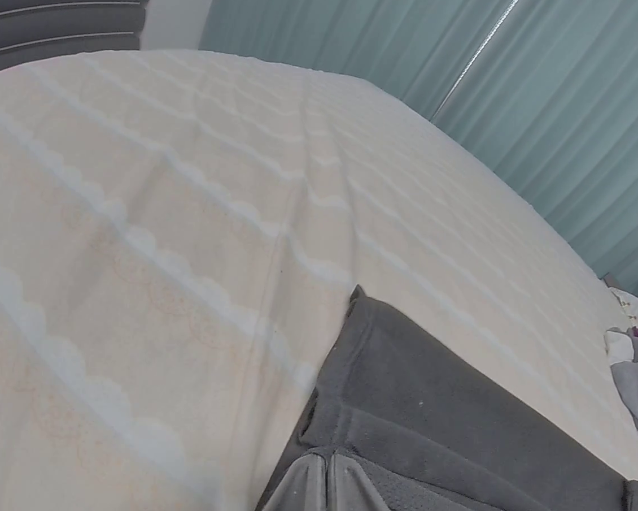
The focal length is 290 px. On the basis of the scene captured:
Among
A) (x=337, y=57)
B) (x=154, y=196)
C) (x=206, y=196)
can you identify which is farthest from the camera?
(x=337, y=57)

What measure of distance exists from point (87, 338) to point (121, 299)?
0.027 metres

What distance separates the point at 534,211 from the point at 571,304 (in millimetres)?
765

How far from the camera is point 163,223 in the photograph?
0.177 metres

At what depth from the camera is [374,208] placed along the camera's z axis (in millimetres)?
312

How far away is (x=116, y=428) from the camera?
90mm

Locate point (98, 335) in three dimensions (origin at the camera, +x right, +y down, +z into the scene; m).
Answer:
(-0.102, 0.033, 0.113)

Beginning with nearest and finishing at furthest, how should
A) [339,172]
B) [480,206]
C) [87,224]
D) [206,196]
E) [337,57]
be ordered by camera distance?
[87,224]
[206,196]
[339,172]
[480,206]
[337,57]

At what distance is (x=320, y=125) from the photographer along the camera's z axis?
1.421ft

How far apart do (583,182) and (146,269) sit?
5.894ft

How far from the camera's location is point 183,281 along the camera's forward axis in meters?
0.155

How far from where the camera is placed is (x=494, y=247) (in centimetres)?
42.6

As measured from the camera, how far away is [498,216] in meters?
0.596

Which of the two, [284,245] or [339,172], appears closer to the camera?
[284,245]

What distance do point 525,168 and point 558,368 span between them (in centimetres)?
140.3

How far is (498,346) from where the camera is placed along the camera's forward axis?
24.5cm

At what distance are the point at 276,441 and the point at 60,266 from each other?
0.141m

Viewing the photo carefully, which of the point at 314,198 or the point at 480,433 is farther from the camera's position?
the point at 314,198

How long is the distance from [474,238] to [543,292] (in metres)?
0.172

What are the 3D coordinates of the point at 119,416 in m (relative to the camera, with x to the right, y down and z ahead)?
(-0.083, 0.062, 0.094)

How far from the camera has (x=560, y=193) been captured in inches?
49.30

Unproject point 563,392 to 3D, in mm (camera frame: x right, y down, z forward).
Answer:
(283, 144, 246)

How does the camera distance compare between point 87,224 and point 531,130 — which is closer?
point 87,224
